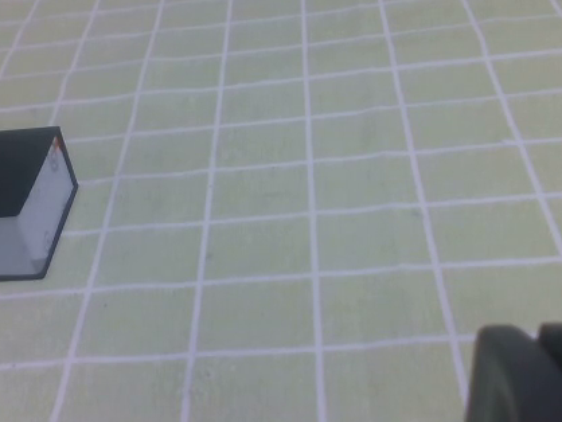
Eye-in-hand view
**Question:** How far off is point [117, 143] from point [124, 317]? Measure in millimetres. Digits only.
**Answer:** 125

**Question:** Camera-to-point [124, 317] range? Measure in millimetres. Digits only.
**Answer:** 324

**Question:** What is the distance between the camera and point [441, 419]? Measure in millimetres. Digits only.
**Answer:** 274

